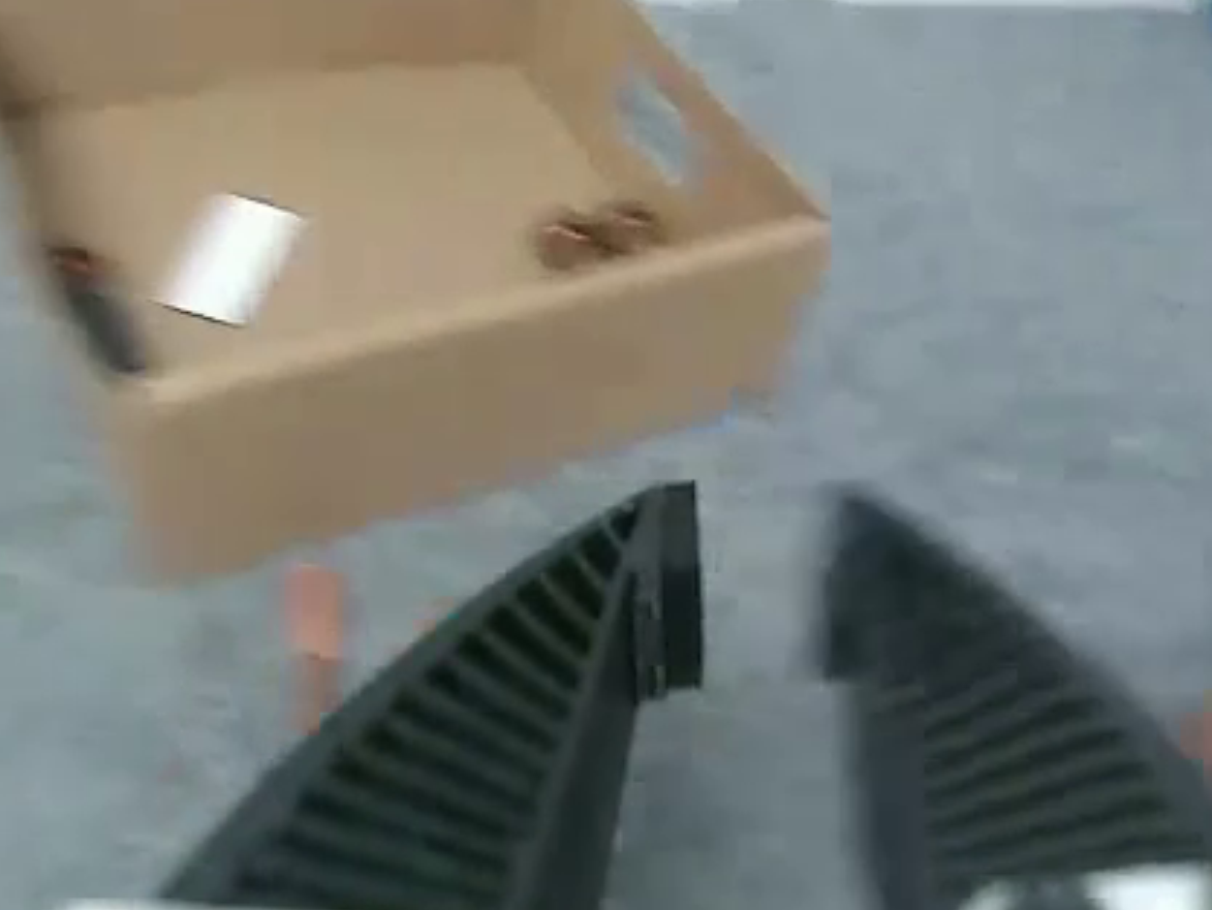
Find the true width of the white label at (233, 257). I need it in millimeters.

About 27 mm

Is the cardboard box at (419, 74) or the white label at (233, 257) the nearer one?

The white label

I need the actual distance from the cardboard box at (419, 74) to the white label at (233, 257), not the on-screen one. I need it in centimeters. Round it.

About 12 cm

